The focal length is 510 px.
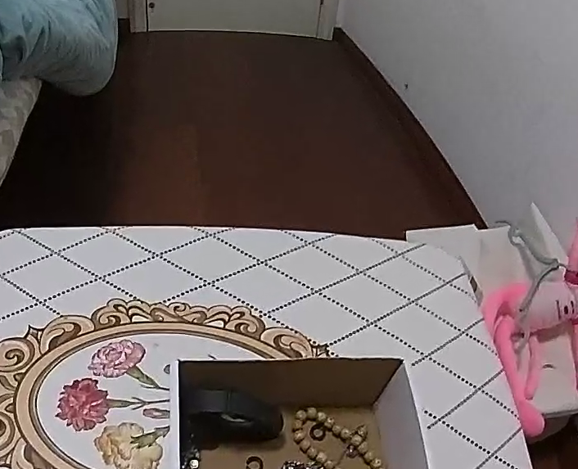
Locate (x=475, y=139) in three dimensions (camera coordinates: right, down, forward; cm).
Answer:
(52.5, -28.5, 132.7)

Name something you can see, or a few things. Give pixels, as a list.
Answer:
- black band (231,416)
- small dark ring (255,465)

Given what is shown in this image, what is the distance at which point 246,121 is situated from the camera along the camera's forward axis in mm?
1597

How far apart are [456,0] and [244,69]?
892 mm

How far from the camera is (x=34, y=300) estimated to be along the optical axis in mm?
424

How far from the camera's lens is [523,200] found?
1121 millimetres

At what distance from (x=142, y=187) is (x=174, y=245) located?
81.0cm

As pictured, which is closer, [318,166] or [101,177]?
[101,177]

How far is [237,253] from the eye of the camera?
514 mm

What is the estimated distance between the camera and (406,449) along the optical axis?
34.2cm

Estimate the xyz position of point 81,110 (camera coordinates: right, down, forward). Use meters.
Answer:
(-0.645, -0.436, 1.529)

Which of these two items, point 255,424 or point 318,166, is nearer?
point 255,424

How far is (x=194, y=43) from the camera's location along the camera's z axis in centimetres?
207.0

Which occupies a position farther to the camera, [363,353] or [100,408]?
[363,353]

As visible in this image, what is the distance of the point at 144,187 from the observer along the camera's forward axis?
126.6cm

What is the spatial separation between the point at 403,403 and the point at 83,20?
3.253 ft

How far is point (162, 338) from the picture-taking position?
16.54 inches

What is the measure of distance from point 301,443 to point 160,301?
7.29 inches
